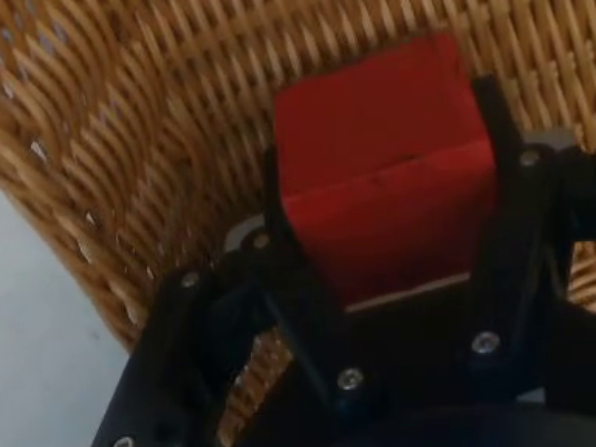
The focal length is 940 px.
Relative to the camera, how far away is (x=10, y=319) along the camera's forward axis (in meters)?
0.345

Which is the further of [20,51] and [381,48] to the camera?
[381,48]

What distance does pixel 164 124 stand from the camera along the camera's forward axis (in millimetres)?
273

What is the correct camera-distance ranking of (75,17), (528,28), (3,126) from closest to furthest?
(3,126) < (75,17) < (528,28)

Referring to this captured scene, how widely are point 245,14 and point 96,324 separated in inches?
5.65

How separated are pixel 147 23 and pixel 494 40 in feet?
0.315

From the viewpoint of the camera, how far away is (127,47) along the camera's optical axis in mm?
259

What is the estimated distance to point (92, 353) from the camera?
358 mm

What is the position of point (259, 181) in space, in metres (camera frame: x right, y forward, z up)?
(-0.012, 0.292, 0.013)

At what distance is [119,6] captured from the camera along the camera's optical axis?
9.93 inches

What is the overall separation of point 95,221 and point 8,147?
0.034 metres

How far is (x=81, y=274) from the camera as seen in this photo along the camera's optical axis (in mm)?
249

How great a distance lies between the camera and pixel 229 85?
10.64 inches

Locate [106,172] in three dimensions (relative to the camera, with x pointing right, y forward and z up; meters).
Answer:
(-0.051, 0.250, 0.014)

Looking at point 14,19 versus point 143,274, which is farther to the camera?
point 143,274

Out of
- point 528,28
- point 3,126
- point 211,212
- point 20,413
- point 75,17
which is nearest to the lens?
point 3,126

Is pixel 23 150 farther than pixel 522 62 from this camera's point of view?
No

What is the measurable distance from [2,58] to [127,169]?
4.7cm

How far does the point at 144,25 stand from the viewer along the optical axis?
10.22 inches

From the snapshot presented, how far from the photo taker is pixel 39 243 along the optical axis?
323 mm

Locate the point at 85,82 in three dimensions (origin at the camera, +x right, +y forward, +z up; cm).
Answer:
(-5.4, 24.4, 3.6)

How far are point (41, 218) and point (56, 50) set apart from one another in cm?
4.2

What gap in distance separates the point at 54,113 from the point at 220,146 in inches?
2.49
